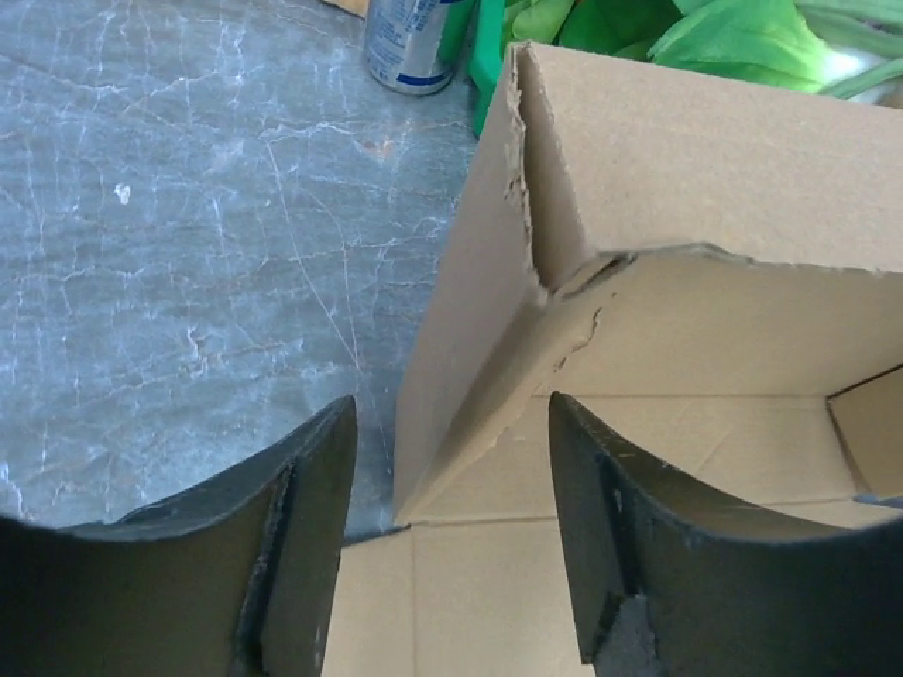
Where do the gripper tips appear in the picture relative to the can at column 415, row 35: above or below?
The gripper tips appear below the can at column 415, row 35 in the picture.

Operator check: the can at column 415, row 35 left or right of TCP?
Should be left.

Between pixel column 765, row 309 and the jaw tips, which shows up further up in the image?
In the image, pixel column 765, row 309 appears further up.

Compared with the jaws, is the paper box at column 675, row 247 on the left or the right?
Right for the paper box at column 675, row 247.

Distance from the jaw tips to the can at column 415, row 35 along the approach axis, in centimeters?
Something like 20.7 centimeters.

